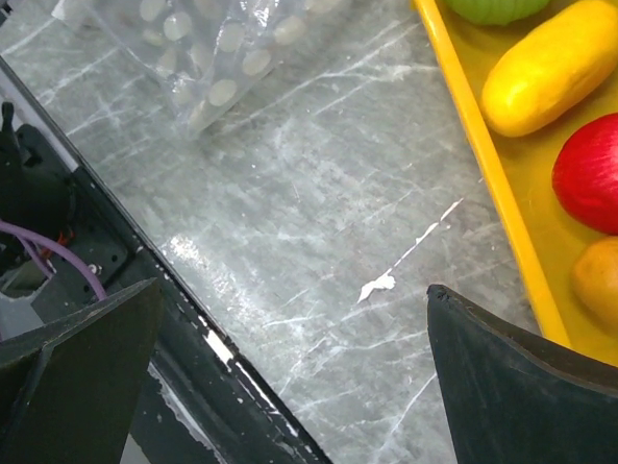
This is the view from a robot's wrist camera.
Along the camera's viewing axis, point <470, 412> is 10.7 centimetres out.
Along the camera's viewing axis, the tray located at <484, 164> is 29.3 centimetres out.
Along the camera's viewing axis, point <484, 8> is 31.7 centimetres out.
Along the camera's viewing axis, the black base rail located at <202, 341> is 39.2 centimetres out.
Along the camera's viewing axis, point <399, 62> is 38.3 centimetres out.
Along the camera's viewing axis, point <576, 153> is 28.3 centimetres out.
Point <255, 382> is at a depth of 37.5 centimetres.
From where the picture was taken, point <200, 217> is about 41.1 centimetres away.
